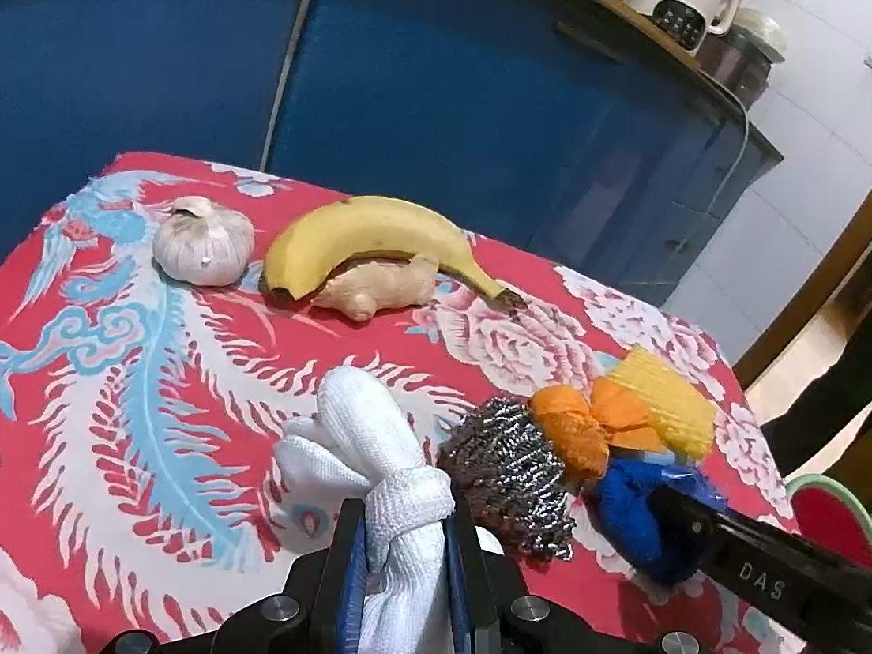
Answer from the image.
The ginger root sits 25.3 cm from the camera.
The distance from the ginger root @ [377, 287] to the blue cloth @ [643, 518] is 17.7 cm.
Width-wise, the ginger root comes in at 2.8 cm.
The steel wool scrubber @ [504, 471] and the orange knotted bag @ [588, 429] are 6.5 cm apart.
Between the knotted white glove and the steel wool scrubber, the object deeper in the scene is the steel wool scrubber.
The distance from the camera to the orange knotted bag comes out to 22.3 cm.
